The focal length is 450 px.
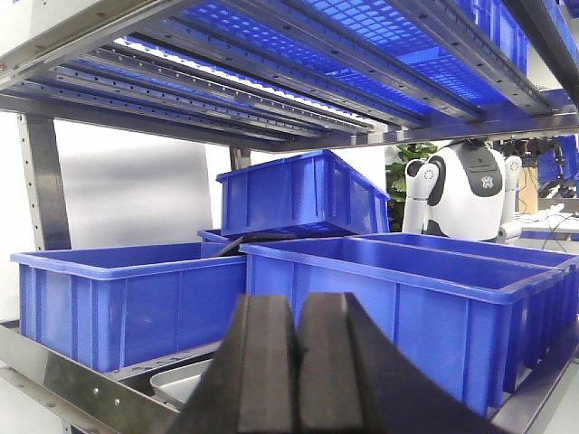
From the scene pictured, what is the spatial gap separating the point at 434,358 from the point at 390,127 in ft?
2.942

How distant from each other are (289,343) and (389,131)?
4.360 feet

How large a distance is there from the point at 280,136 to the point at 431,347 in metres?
1.016

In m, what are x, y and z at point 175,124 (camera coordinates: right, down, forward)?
(-0.288, -0.202, 1.147)

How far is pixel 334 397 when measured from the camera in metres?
0.079

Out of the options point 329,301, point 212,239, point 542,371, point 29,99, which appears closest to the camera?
point 329,301

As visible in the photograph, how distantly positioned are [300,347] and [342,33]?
0.610m

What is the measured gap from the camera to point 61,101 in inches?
36.44

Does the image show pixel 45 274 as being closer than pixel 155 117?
Yes

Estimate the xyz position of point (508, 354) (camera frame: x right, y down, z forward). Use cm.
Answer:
(28.9, 19.9, 58.1)

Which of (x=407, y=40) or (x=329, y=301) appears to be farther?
(x=407, y=40)

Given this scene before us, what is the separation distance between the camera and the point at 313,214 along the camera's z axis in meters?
1.112

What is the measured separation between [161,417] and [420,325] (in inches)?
13.84

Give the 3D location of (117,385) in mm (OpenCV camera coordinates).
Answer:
(-232, 251, 613)

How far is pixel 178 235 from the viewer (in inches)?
51.15

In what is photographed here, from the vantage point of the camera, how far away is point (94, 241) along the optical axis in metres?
1.111

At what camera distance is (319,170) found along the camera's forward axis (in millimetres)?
1125

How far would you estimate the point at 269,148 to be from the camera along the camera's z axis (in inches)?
58.91

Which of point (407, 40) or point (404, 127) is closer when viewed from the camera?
point (407, 40)

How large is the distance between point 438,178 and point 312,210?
0.891m

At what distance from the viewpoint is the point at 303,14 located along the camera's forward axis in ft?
1.850

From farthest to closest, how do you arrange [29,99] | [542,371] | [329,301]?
[29,99] → [542,371] → [329,301]

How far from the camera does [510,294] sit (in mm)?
530
